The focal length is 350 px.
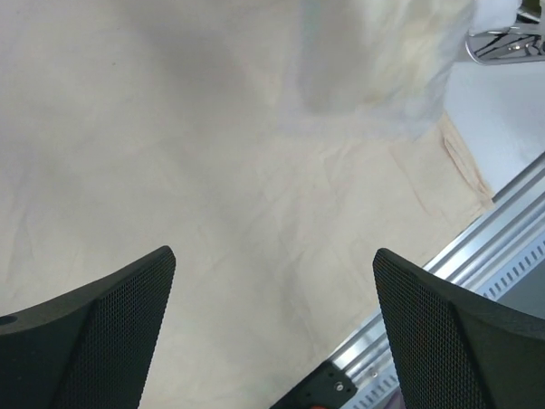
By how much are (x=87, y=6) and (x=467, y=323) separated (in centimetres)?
35.9

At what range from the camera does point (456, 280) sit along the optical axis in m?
0.47

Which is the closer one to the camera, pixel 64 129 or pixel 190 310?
pixel 64 129

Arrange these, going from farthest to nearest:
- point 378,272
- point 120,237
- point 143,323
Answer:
point 120,237 → point 378,272 → point 143,323

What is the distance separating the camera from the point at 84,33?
1.000ft

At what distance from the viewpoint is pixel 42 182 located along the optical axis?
329mm

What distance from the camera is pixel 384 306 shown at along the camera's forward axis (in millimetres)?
136

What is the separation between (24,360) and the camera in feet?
0.20

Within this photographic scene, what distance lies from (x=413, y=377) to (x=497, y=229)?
435 millimetres

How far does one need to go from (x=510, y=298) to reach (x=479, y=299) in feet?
1.67

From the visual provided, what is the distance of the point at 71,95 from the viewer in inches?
12.42

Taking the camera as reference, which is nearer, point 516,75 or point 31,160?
point 31,160

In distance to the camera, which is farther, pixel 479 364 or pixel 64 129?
pixel 64 129

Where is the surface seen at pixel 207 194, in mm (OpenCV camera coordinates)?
(-67, -10, 366)

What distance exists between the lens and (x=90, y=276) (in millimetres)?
362

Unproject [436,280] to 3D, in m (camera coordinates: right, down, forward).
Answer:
(0.050, 0.023, 0.106)

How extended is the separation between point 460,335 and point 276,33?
326 millimetres

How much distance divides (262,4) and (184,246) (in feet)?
0.82

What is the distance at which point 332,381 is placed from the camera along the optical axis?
0.47 meters

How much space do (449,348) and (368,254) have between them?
0.35m

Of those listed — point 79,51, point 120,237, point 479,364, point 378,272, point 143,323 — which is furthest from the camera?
point 120,237

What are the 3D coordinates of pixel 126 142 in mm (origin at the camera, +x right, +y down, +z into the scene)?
(-139, -59, 336)

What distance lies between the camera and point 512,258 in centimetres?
47.8
